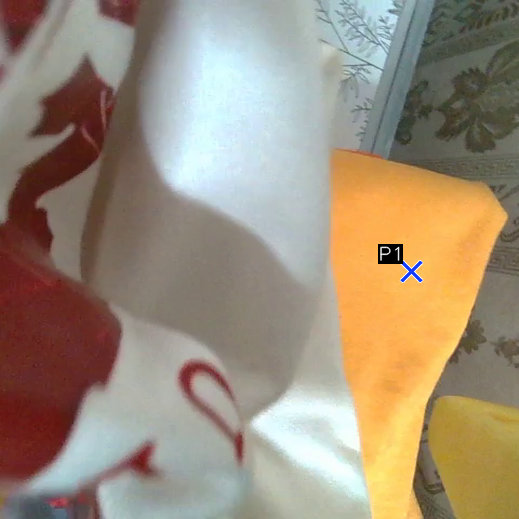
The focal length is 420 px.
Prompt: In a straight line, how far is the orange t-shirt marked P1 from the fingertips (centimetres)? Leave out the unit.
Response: 11.2

